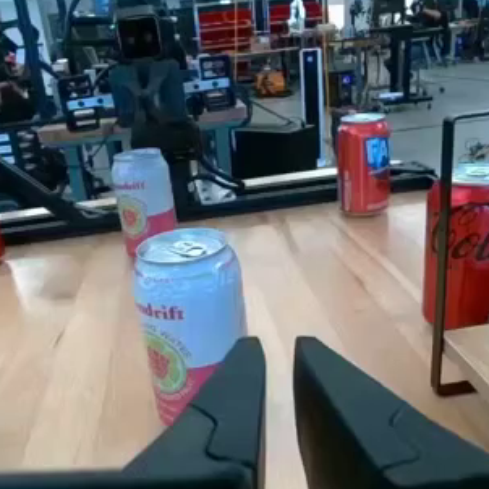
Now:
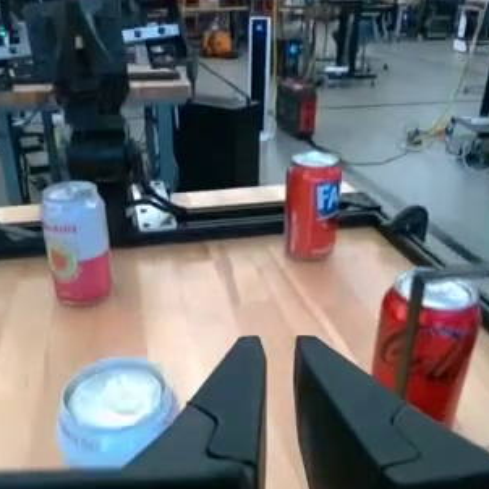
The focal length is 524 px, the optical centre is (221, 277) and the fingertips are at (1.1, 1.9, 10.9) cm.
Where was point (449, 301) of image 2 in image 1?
out of view
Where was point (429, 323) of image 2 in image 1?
[470, 200]
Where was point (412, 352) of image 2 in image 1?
[457, 230]
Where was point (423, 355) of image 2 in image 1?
[469, 234]
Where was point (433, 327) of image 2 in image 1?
[475, 204]
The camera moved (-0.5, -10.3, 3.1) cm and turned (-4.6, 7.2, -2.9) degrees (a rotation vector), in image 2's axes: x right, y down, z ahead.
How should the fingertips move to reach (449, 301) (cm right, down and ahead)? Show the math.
In image 1: out of view, so can't triangulate
Depth ≈ 33.3 cm
Right of the camera = (x - centre x) × depth / focal length = (449 - 221) × 33.3 / 524 = 14.5 cm
Down from the camera = (y - centre y) × depth / focal length = (301 - 277) × 33.3 / 524 = 1.5 cm
Offset = (right, down, depth) - fingertips = (14.5, 1.5, 33.3) - (1.1, 1.9, 10.9) = (13.4, -0.4, 22.4) cm
If I closed now, would that point be between the fingertips? no
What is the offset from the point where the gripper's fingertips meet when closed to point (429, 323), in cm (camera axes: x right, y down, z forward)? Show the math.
In image 1: (470, 200)
Lens distortion: small
Without the rotation = (470, 200) rotated by (4.6, -7.2, 2.9) degrees = (401, 172)
Shift in y = 172 - 323 = -151 px
Pixels from centre = 172 - 277 = -105 px
Depth = (focal length × move down - pixels from centre × move ahead) / shift = (524 × (-10.3) - (-105) × 3.1) / (-151) = (-5397.2 - (-325.5)) / (-151) = -5071.7 / (-151) = 33.6 cm
Right of the camera ≈ 13.5 cm
Down from the camera ≈ 3.0 cm
Offset = (right, down, depth) - fingertips = (13.5, 3.0, 33.6) - (1.1, 1.9, 10.9) = (12.4, 1.1, 22.7) cm
If I closed now, would that point be between the fingertips? no
